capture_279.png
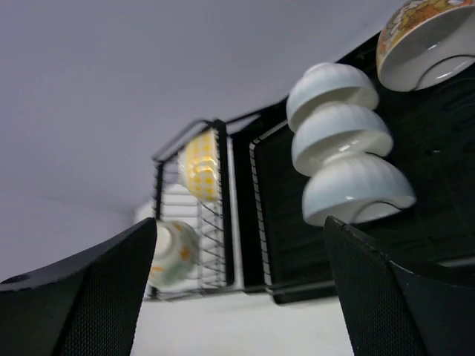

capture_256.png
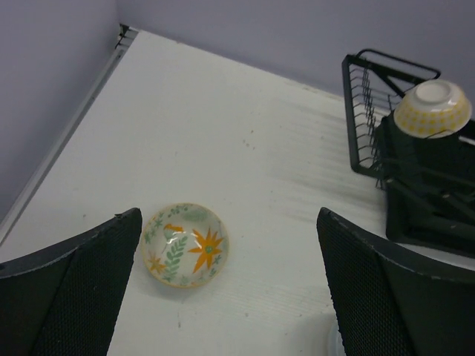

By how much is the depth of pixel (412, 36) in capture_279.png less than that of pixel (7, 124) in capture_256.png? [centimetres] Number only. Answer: 12.5
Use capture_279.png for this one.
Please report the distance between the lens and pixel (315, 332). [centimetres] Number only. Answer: 43.1
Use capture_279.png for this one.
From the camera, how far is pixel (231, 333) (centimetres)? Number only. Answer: 55.0
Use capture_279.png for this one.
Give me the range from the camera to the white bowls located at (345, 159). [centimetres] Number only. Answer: 30.2
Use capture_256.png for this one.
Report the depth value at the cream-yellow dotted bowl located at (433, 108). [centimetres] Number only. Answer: 49.0
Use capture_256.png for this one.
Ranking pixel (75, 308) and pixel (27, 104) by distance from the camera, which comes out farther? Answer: pixel (27, 104)
